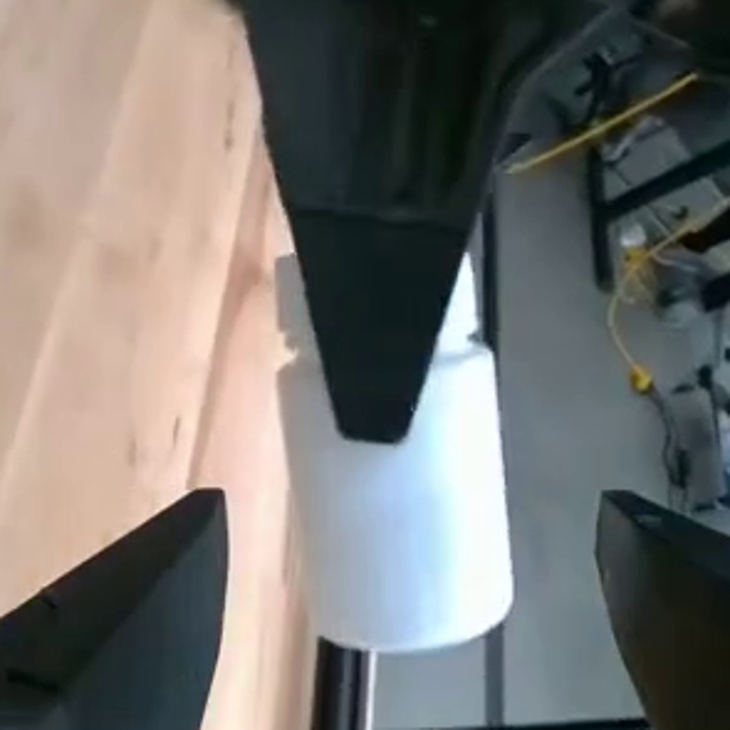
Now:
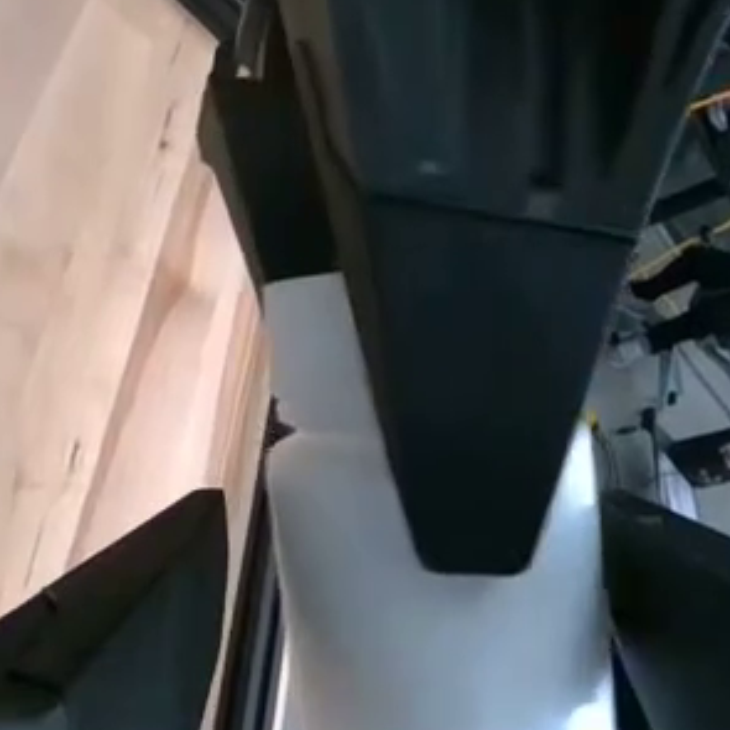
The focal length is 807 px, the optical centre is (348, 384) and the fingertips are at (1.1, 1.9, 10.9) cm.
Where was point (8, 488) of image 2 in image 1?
[125, 461]
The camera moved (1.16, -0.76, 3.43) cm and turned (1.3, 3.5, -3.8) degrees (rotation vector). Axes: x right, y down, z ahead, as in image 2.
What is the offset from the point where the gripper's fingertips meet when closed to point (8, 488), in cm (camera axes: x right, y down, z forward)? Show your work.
Match in image 1: (125, 461)
Lens distortion: small
Corrected for the turn = (125, 461) rotated by (-1.3, -3.5, 3.8) degrees = (65, 464)
Parallax in x = 65 - 8 = 57 px
Pixels from centre = 65 - 348 = -283 px
Depth = (focal length * move right - pixels from centre * move ahead) / parallax = (807 * 1.16 - (-283) * 3.43) / 57 = (936.12 - (-970.69)) / 57 = 1906.81 / 57 = 33.5 cm
Right of the camera = (x - centre x) * depth / focal length = (8 - 348) * 33.5 / 807 = -14.1 cm
Down from the camera = (y - centre y) * depth / focal length = (488 - 384) * 33.5 / 807 = 4.3 cm
Offset = (right, down, depth) - fingertips = (-14.1, 4.3, 33.5) - (1.1, 1.9, 10.9) = (-15.2, 2.4, 22.6) cm
Between the fingers? no
